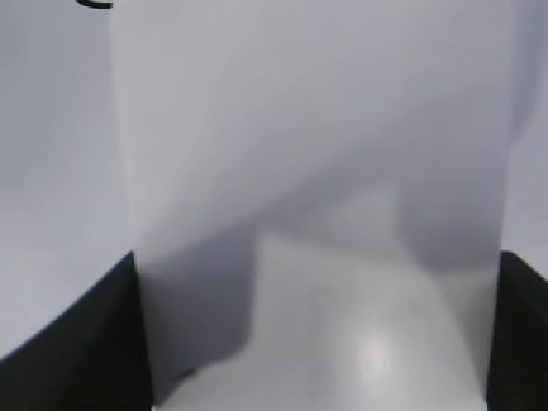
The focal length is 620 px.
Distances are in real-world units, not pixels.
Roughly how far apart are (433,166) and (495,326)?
1.13 inches

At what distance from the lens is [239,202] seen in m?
0.105

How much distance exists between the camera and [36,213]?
230 mm

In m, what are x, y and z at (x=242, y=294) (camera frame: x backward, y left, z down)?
(-0.109, 0.005, 0.015)

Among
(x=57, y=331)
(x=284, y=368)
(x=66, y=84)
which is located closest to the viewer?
(x=57, y=331)

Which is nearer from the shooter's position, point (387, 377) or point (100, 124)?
point (387, 377)

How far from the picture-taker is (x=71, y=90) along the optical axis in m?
0.213

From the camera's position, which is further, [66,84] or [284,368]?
[66,84]

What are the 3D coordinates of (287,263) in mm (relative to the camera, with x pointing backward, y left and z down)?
(-107, -2, 10)

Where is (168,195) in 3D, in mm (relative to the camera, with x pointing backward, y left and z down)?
(-105, 17, -2)

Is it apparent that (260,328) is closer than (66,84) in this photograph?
Yes

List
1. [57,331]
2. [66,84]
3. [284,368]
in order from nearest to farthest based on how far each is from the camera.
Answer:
[57,331]
[284,368]
[66,84]

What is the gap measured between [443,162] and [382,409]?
48mm

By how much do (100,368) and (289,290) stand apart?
0.033 meters

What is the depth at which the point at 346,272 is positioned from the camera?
4.24 inches

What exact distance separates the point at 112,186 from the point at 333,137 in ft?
0.460

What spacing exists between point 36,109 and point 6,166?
0.078 ft

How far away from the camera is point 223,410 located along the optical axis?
118 millimetres

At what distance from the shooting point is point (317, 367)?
0.115m

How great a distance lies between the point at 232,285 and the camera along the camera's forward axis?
0.356 ft

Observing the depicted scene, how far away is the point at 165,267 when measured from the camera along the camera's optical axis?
108 mm

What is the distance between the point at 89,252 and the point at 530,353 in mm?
179

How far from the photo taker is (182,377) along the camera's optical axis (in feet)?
0.377
